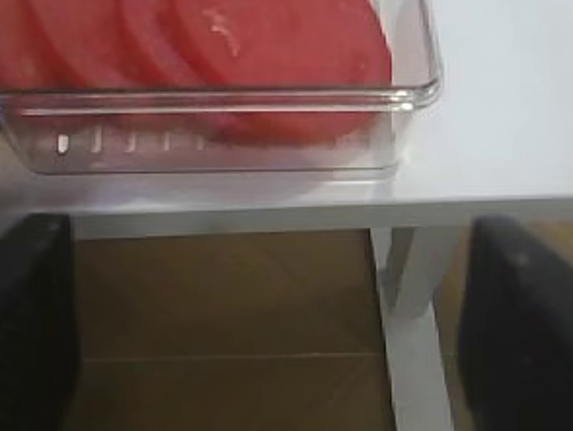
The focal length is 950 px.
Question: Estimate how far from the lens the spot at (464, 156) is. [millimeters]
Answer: 313 millimeters

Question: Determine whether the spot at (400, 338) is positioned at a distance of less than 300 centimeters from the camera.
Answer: yep

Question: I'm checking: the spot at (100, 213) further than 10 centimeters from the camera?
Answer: yep

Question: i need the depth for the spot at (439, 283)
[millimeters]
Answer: 1151 millimeters

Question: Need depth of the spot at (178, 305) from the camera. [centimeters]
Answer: 117.5 centimeters

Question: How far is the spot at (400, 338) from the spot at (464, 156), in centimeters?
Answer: 83.0 centimeters

